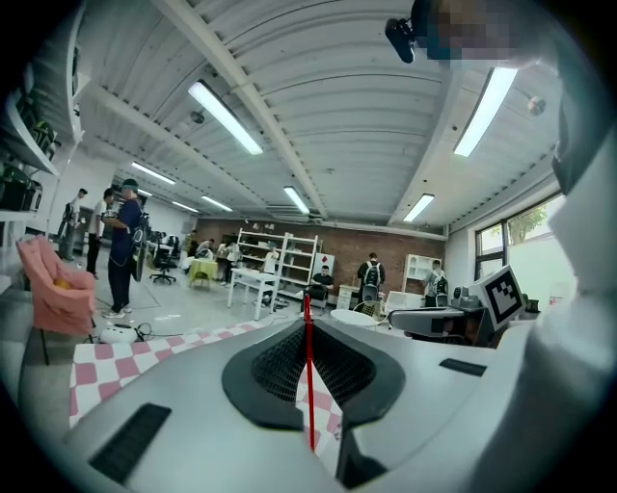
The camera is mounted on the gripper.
> Give an estimate of the distance between the spot at pixel [199, 133] and the spot at pixel [382, 149]. Use feet.
9.8 ft
> Give an estimate of the distance between the spot at pixel [241, 287] and the spot at pixel [227, 272]. Use feet.
2.1 ft
> Give an estimate of the distance between the spot at pixel [300, 229] and the spot at pixel [225, 280]. Use feet.
9.8 ft
> the depth at the spot at pixel [300, 229] in feet?
16.3 ft
> What's nearer the camera in this picture, the spot at pixel [373, 155] or the spot at pixel [227, 272]?
the spot at pixel [373, 155]
> Which of the spot at pixel [241, 287] and the spot at pixel [199, 133] is the camera farther from?
the spot at pixel [241, 287]
> So how far away from us is the spot at pixel [382, 149] in this picture in feet?
5.6 ft
